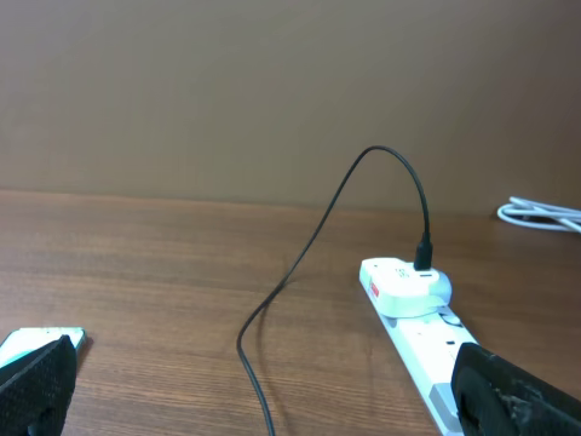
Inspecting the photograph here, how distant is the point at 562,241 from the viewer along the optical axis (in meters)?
0.577

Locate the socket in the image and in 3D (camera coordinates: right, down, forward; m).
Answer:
(414, 304), at (0.108, 0.076, 0.350)

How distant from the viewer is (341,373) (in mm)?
332

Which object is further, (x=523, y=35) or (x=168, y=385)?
(x=523, y=35)

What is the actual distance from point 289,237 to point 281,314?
161mm

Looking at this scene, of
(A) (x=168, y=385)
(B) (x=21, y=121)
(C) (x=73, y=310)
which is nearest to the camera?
(A) (x=168, y=385)

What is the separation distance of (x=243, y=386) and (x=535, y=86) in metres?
0.547

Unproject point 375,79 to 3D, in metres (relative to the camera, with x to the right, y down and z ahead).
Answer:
(0.119, -0.194, 0.557)

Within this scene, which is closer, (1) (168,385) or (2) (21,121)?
(1) (168,385)

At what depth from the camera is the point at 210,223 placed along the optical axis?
570mm

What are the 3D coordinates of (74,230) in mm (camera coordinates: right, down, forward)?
(-301, 18, 527)

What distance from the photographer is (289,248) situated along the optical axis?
517 mm

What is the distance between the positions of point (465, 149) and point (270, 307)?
392 mm

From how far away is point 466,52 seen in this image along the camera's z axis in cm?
54.0

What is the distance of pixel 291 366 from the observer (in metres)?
0.336

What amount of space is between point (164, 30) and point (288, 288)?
0.395 meters

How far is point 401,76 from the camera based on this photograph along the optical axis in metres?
0.556

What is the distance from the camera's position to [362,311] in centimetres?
40.9

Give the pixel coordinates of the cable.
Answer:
[276,291]
